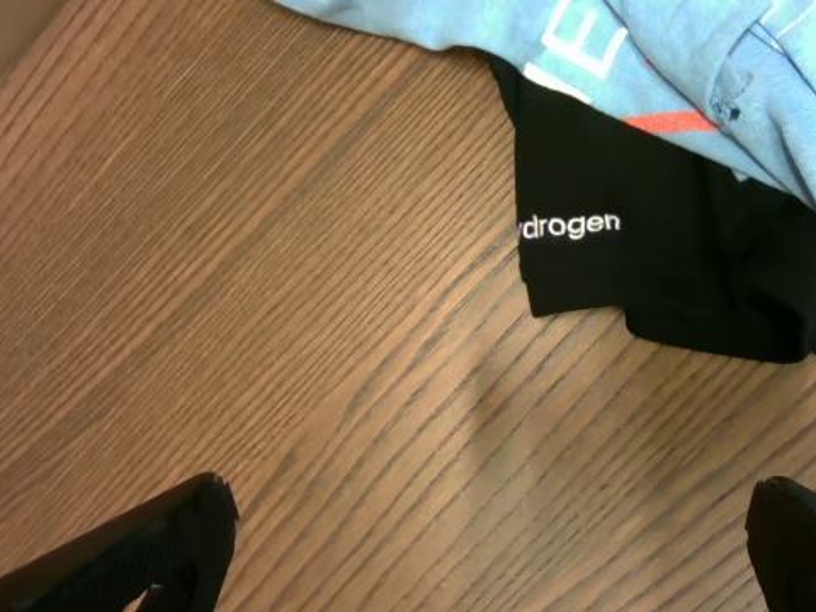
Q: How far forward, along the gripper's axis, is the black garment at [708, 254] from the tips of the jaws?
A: 13.0 cm
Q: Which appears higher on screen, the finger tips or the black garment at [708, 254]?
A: the black garment at [708, 254]
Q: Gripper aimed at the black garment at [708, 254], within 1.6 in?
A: no
